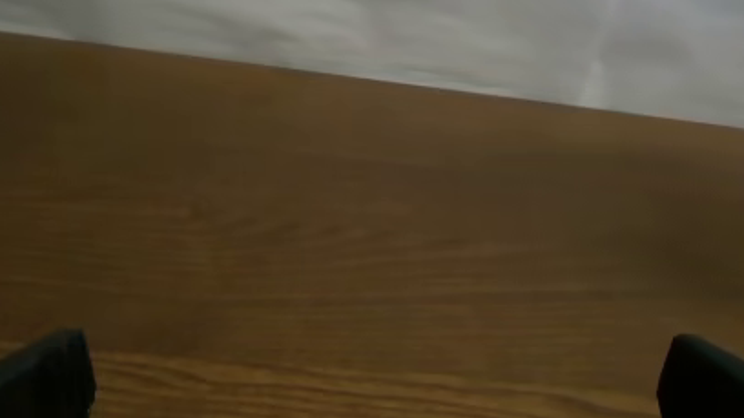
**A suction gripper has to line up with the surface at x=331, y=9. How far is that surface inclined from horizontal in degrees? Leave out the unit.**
89

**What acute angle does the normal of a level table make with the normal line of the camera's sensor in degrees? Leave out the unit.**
55

